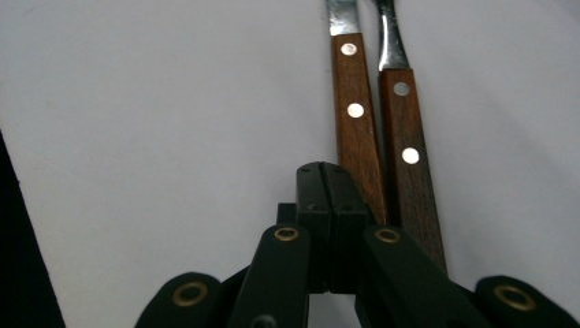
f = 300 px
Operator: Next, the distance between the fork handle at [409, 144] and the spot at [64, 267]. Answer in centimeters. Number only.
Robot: 13.5
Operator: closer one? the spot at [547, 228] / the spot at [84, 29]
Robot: spot at [547, 228]
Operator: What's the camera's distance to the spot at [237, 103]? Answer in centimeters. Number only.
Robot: 12.5
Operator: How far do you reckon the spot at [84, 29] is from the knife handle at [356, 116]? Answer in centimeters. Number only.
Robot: 13.7
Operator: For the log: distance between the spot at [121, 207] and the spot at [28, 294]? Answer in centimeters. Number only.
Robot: 4.5
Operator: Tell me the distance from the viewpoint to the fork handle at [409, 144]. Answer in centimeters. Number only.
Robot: 10.7
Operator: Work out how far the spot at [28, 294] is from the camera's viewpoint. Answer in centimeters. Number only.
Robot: 11.0
